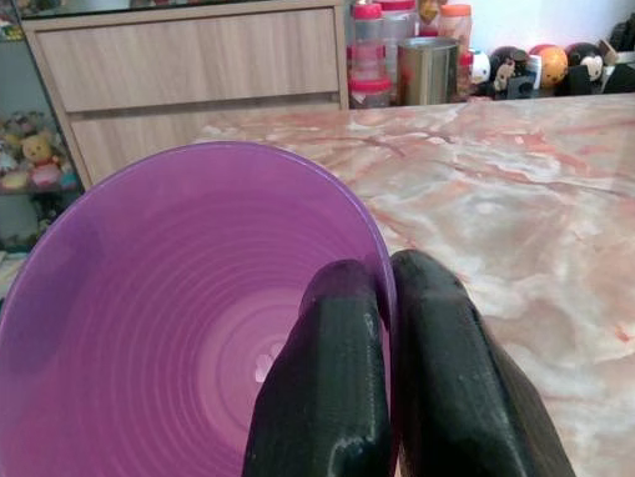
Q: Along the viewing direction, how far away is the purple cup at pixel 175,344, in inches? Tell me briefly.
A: Roughly 5.8 inches.
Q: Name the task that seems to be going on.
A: Gripping a purple cup by its rim
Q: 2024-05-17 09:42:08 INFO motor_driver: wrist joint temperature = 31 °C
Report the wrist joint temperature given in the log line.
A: 31 °C
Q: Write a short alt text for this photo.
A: A black gripper pinches the rim of a purple cup above a marbled surface.
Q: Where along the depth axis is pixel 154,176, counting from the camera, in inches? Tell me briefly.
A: It's about 4.8 inches away.
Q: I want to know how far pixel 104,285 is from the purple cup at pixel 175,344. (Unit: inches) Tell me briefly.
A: It comes to 1.1 inches.
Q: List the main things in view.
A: Purple cup, black gripper fingers, marbled tabletop, wooden drawers, clear containers, metal canister, figurines, plush toys
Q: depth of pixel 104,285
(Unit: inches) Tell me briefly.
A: About 5.1 inches.
